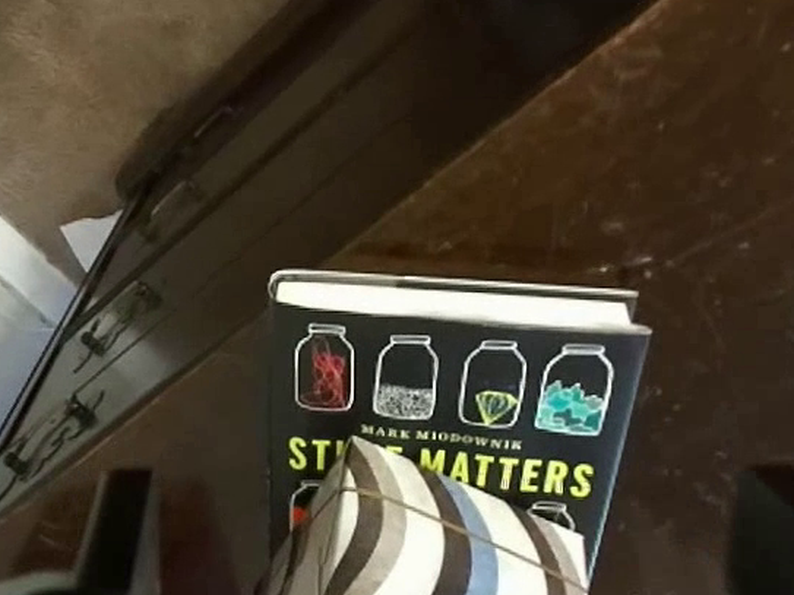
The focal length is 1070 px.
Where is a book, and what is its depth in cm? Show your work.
Position in the image: (458, 370)
Opposite edges: (269, 407), (625, 431)
Span in pixels = sqrt((625 - 269)^2 + (431 - 407)^2) = 357 px
Real span ≈ 14.5 cm
Distance = focal length * real span / span in pixels = 1070 * 14.5 / 357 = 43.5 cm
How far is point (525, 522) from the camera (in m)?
0.446
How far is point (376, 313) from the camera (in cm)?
42.1
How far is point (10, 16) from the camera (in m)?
1.251
